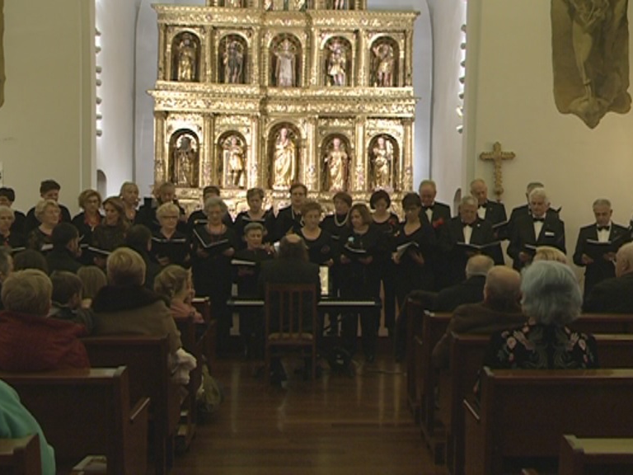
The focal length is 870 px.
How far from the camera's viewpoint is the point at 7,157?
35.0 feet

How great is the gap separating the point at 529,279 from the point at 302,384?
3.78 m

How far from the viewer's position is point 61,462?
3.72 m

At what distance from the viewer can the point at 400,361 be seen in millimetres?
8251

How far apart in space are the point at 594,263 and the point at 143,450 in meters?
6.36

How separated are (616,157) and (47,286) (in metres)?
8.83

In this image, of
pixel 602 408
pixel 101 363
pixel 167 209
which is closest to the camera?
pixel 602 408

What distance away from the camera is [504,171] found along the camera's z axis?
426 inches

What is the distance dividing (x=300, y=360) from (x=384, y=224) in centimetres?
163

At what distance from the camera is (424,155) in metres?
15.4

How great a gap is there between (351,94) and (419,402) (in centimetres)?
967

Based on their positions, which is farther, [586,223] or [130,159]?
[130,159]

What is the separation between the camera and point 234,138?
1515 cm

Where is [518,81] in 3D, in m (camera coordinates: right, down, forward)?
(2.52, -1.95, 10.86)

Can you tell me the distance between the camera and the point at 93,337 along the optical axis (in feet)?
14.1

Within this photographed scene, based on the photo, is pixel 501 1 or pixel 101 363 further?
pixel 501 1

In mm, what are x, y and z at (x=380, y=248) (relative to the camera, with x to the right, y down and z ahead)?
(618, 108, 8417)

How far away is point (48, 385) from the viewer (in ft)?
11.0

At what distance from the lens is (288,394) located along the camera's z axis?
6.79 metres

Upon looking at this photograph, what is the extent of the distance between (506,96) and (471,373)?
7.01m

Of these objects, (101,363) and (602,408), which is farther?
(101,363)

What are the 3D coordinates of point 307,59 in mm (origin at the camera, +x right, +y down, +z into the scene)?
(-164, -3080, 15104)

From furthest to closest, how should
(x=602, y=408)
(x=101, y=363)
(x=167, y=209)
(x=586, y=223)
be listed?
(x=586, y=223) → (x=167, y=209) → (x=101, y=363) → (x=602, y=408)
